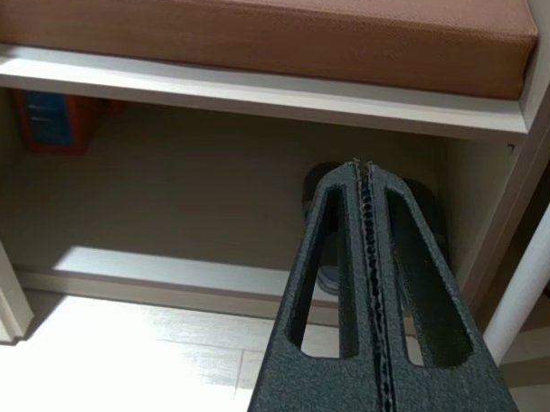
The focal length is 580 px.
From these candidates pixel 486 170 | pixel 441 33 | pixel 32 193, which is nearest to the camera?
pixel 441 33

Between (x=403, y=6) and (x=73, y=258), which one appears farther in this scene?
(x=73, y=258)

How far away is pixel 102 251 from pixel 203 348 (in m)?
0.231

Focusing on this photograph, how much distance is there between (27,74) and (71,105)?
36.0 cm

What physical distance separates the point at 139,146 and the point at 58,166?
0.151 m

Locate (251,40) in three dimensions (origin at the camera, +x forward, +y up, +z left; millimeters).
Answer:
(670, 187, 24)

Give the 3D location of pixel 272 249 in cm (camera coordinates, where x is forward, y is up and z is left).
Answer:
(98.8, -7.4, 0.1)

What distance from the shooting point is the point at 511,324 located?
2.441 feet

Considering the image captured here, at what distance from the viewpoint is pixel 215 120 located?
3.931ft

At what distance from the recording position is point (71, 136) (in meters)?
1.087

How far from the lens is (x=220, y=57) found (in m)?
0.691

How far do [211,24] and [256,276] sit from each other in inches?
16.94

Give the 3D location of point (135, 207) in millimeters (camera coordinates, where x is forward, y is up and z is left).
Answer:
(1042, -3, 241)

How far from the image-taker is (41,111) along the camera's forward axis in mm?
1049

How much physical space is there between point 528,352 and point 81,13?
0.815 metres

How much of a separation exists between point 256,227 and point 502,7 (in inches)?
21.14

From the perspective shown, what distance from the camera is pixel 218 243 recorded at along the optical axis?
996mm

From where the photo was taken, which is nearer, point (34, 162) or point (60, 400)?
point (60, 400)

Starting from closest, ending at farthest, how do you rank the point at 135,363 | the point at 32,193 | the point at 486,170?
the point at 486,170 < the point at 135,363 < the point at 32,193

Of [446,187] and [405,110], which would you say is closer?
[405,110]

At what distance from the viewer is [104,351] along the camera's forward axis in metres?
0.915

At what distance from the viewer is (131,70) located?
27.32 inches

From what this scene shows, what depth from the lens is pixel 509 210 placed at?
715mm
